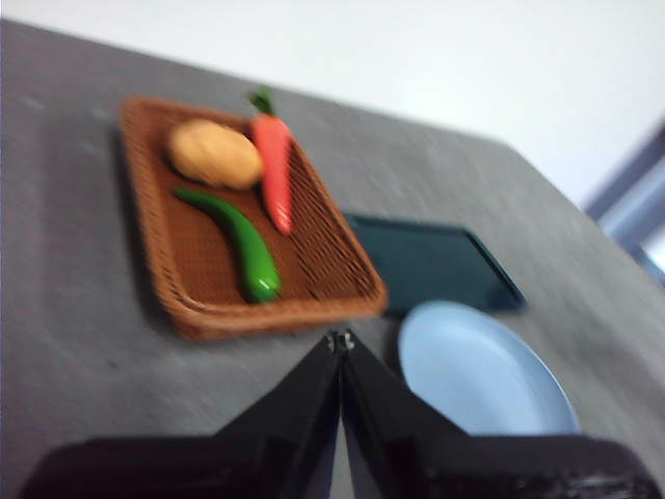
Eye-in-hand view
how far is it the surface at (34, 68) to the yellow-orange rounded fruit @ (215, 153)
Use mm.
258

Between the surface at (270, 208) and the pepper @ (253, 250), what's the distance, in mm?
93

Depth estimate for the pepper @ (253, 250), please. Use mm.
411

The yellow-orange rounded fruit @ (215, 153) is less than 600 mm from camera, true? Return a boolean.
True

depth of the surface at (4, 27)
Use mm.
568

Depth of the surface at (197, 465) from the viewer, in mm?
53

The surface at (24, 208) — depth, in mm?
389

